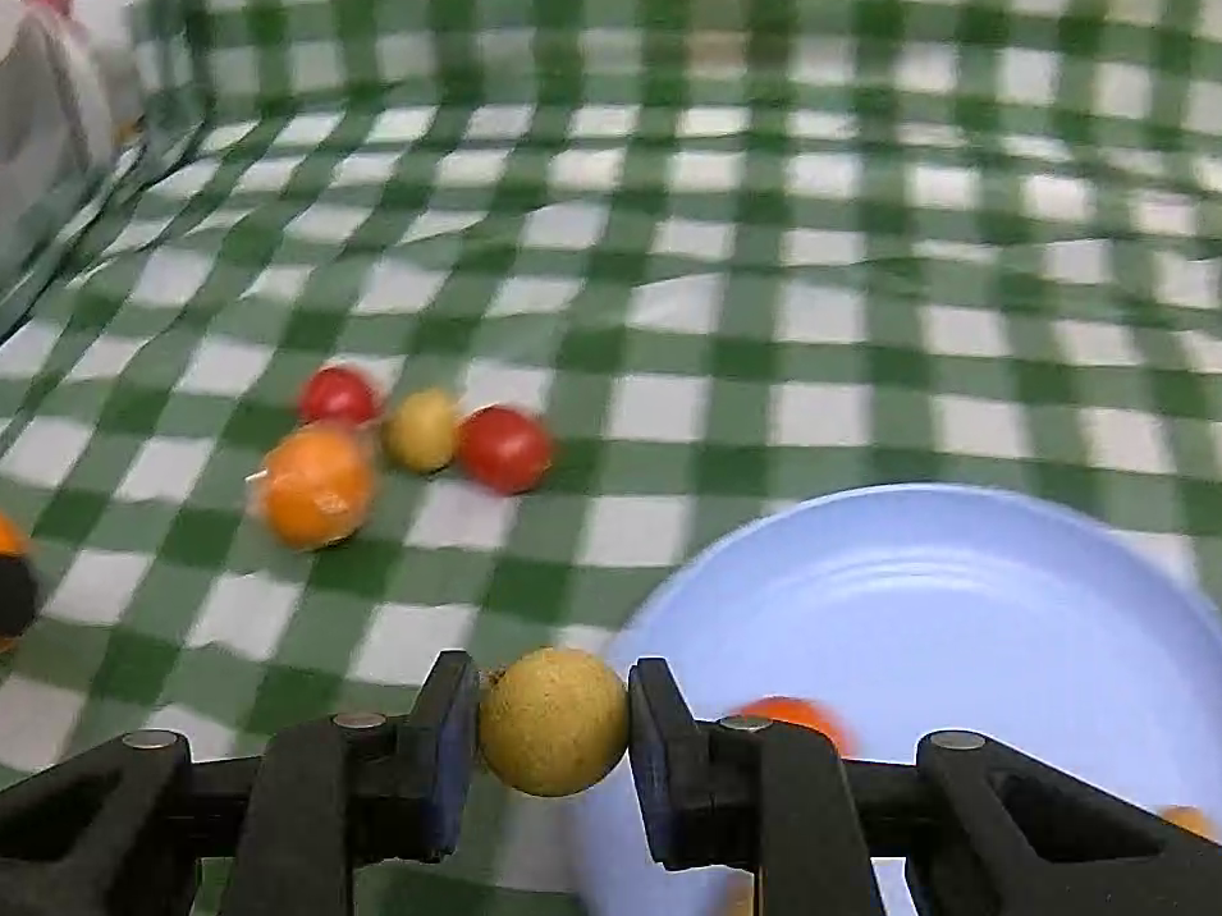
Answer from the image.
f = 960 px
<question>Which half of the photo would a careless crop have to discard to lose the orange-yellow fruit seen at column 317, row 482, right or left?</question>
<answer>left</answer>
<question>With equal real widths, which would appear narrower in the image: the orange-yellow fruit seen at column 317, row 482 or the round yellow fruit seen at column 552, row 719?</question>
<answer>the orange-yellow fruit</answer>
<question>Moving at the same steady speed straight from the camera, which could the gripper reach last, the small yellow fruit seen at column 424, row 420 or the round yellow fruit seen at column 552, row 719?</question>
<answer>the small yellow fruit</answer>
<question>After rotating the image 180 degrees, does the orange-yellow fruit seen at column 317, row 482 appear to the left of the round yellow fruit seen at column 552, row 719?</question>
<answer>no</answer>
